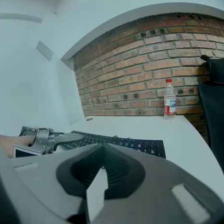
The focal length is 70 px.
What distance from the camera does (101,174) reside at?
6.94 inches

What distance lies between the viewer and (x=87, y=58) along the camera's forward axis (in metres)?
0.63

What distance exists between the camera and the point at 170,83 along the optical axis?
360 mm

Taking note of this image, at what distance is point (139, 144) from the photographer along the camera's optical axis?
0.25m

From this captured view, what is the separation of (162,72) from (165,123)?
0.34 m

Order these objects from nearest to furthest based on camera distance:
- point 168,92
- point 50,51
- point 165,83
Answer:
point 168,92, point 165,83, point 50,51

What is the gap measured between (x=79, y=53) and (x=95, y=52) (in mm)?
243

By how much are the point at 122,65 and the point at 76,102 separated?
64.8cm

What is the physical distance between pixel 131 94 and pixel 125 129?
0.28 meters

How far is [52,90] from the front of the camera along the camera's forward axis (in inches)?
25.90

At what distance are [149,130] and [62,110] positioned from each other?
2.661 feet

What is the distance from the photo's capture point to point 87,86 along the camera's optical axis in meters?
0.73

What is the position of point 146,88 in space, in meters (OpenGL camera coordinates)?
(0.256, 0.171, -0.494)

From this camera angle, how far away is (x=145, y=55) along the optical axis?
42.6cm

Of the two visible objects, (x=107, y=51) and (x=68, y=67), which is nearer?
(x=107, y=51)

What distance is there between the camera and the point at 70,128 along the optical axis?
0.57 meters

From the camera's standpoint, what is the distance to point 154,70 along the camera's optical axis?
0.44 m

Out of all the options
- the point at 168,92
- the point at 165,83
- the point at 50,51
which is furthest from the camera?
the point at 50,51

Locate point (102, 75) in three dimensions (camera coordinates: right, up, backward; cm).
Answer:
(-8.2, 33.5, -62.0)

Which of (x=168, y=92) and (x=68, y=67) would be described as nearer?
(x=168, y=92)

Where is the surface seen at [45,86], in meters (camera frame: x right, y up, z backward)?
(-0.739, 0.285, -0.599)

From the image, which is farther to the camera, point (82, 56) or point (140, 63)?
point (82, 56)

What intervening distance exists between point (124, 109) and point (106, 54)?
51.1cm
